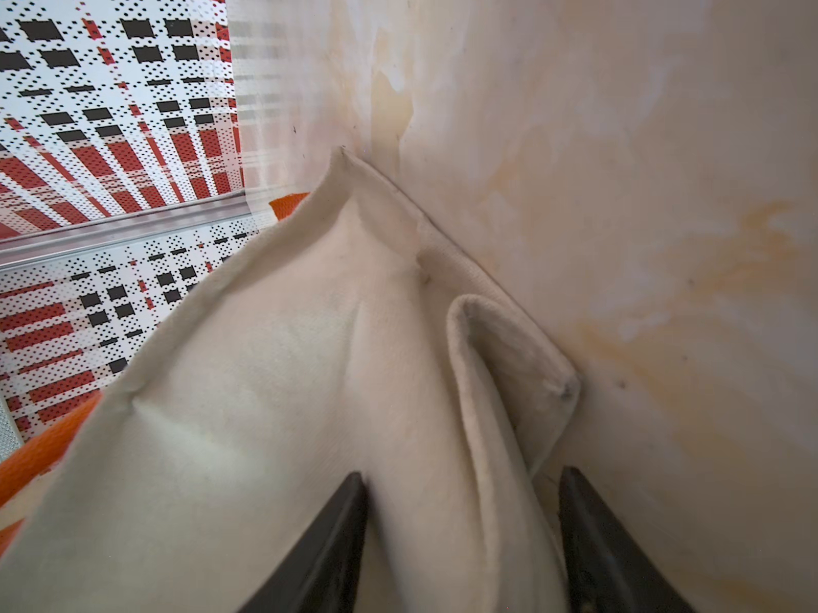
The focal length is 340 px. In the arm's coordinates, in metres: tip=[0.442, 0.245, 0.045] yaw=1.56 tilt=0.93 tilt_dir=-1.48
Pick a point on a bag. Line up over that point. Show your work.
Bag: pixel (470, 425)
Going straight down, the gripper lands at: (455, 498)
Offset right in the picture ≈ 0.000 m
Offset up in the picture ≈ 0.024 m
Picture right, in the arm's axes = (cos(yaw), sin(yaw)) = (cos(1.56), sin(1.56)) = (0.011, 1.000)
Picture up, in the arm's axes = (-sin(yaw), cos(yaw)) = (-1.000, 0.011)
Move = offset right * picture right + offset up * picture up = 0.000 * (0.011, 1.000) + 0.024 * (-1.000, 0.011) = (-0.024, 0.000) m
Target = tip + move = (0.442, 0.245) + (-0.024, 0.000) = (0.418, 0.245) m
Distance to move = sqrt((-0.024)^2 + 0.000^2) = 0.024 m
Lined up to begin with (within 0.02 m)? 0.024 >= 0.02, so no
